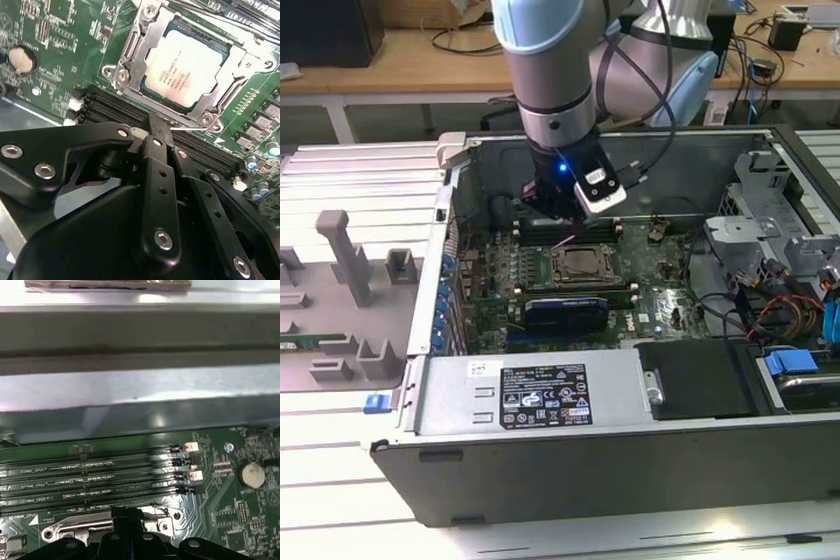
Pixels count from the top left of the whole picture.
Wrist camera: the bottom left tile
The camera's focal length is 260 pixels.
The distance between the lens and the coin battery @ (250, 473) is 21 centimeters.
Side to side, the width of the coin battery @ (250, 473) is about 2 centimeters.
